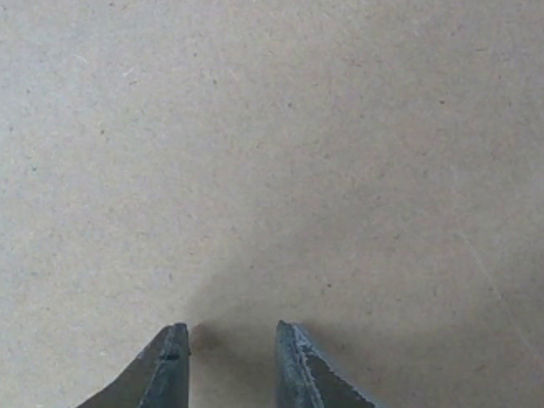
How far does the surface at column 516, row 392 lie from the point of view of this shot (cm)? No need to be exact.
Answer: ~15 cm
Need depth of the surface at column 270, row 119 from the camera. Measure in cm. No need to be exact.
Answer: ~15 cm
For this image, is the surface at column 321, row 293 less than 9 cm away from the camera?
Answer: nope
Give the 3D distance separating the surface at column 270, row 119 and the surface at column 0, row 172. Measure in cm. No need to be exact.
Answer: ~6 cm
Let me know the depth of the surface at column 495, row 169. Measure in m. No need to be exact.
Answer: ~0.15 m
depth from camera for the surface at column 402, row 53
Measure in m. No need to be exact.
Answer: ~0.15 m
